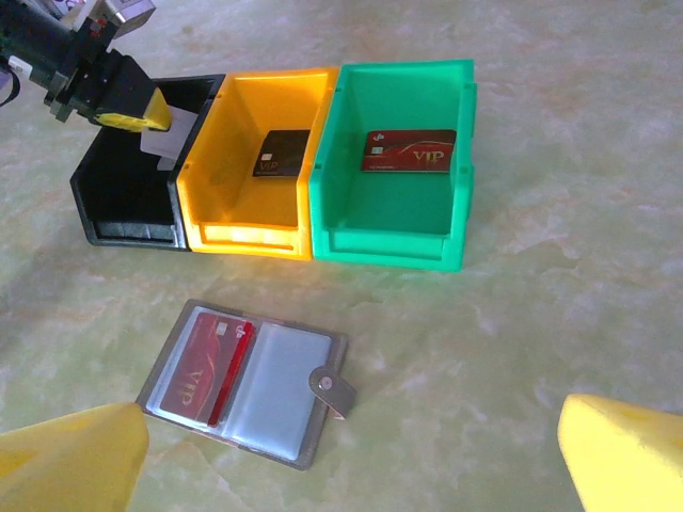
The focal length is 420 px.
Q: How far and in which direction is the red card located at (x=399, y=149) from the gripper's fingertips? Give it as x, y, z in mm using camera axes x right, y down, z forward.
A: [54, -144, 323]
